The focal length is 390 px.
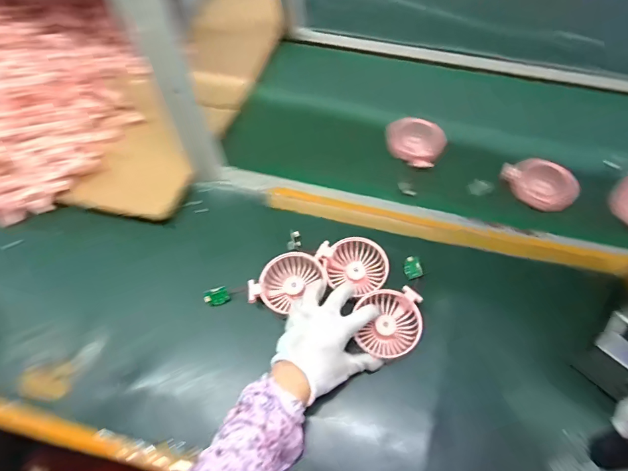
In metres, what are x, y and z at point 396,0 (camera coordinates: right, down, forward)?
(0.302, -0.851, 1.389)

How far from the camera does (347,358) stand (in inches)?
18.23

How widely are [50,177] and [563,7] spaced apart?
4.014ft

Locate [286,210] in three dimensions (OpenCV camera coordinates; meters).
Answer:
(-0.042, -0.040, 0.632)

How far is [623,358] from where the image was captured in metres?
0.395

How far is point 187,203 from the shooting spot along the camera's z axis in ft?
2.105

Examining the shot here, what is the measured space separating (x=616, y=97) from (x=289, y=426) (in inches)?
39.75

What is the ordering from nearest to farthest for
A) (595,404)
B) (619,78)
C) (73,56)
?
1. (595,404)
2. (73,56)
3. (619,78)

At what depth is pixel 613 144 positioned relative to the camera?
1047mm

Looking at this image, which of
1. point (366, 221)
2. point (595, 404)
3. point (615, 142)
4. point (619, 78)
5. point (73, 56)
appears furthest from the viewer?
point (615, 142)

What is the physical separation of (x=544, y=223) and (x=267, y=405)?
1.719 ft

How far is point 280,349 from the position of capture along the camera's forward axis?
478mm

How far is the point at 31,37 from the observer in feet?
2.558

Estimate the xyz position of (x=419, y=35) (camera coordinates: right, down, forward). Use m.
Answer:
(0.405, -0.761, 1.452)

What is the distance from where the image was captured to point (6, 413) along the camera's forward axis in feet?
1.633

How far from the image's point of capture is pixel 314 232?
2.020 ft

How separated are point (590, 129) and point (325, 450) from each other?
3.639 ft

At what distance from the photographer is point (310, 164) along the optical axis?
2.549 feet

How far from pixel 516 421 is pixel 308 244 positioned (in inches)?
14.60

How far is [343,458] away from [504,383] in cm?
22.7

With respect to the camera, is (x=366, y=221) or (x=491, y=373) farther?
(x=366, y=221)

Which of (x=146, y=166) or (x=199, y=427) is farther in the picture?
(x=146, y=166)

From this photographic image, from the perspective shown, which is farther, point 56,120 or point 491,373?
point 56,120
